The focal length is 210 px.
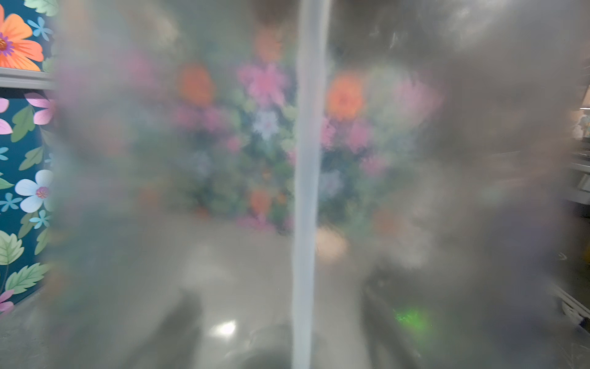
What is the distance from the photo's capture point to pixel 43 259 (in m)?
0.489

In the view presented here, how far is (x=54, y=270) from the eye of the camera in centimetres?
50.5

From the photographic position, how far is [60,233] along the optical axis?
0.514 m

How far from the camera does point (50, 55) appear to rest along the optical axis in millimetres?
450

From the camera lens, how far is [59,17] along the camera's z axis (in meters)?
0.453

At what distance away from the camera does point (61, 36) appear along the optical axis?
463mm

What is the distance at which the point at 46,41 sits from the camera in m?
0.441

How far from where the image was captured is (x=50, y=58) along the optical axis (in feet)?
1.473
